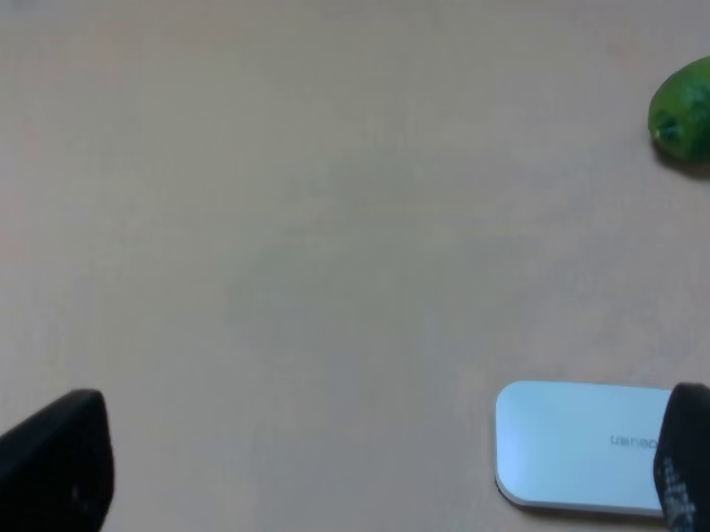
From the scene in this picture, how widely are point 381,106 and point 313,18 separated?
11.3 cm

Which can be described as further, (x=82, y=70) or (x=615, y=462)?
(x=82, y=70)

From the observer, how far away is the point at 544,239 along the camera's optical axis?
0.358 m

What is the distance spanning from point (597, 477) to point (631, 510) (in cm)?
1.7

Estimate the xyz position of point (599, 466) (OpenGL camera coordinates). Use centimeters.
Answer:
(9.9, -8.2, -27.5)

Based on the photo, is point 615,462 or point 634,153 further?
point 634,153

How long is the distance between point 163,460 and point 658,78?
0.372m

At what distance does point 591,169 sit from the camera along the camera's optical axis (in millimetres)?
388

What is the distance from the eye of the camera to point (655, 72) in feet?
1.441

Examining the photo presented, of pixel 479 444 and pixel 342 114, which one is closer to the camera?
pixel 479 444

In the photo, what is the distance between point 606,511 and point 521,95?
10.37 inches

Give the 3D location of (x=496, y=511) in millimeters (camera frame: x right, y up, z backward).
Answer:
(57, -100, -274)

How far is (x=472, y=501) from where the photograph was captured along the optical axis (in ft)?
0.906

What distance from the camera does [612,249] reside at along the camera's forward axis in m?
0.352

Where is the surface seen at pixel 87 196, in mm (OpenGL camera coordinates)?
(-154, 38, -393)

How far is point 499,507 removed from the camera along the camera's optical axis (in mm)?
275

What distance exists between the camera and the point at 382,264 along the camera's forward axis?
1.159ft

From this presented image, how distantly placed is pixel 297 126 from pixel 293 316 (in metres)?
0.144

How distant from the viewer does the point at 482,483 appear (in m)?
0.281

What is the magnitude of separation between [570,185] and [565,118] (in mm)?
59

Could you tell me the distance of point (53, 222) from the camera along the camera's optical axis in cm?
38.1
